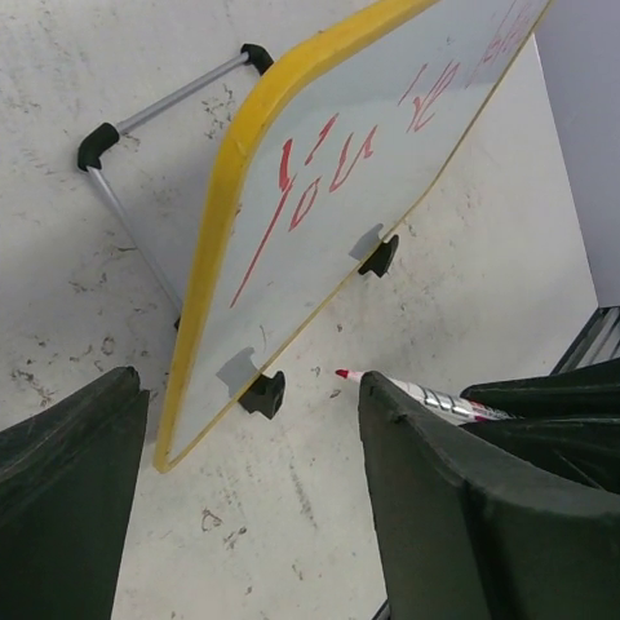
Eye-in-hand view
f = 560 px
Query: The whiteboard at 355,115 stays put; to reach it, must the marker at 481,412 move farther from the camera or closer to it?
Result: closer
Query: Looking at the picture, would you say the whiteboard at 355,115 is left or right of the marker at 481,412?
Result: left
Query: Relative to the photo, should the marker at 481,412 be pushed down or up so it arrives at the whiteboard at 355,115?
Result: up
